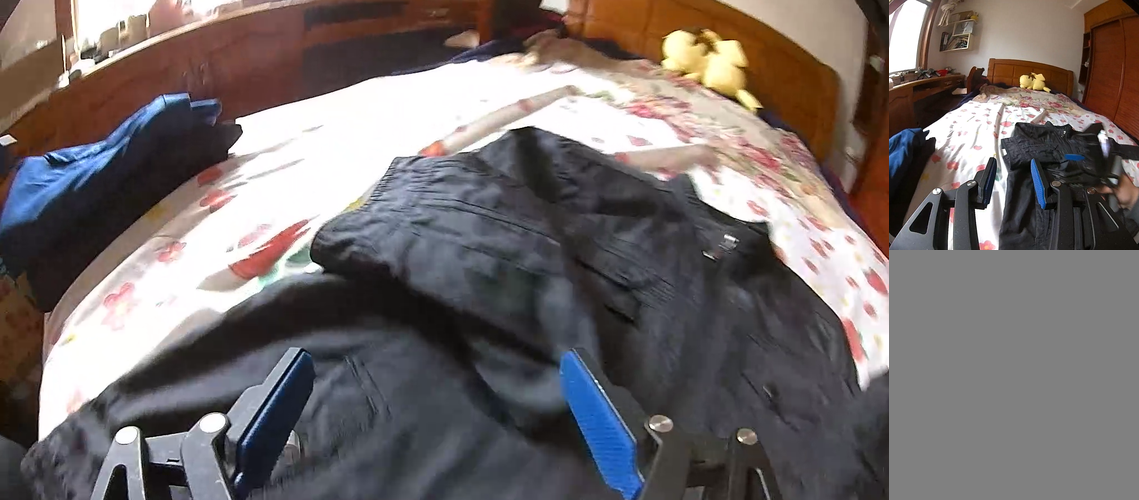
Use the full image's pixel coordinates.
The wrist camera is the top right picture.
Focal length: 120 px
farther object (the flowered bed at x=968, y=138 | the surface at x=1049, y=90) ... the surface at x=1049, y=90
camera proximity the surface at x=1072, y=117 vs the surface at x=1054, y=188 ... the surface at x=1054, y=188
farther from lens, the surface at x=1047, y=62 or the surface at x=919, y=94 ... the surface at x=1047, y=62
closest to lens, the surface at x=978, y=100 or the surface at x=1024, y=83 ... the surface at x=978, y=100
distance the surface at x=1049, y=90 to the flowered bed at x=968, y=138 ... 152.1 cm
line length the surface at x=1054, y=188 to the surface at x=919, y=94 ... 129.6 cm
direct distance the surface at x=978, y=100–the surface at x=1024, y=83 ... 84.7 cm
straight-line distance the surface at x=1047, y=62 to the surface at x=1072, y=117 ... 139.4 cm
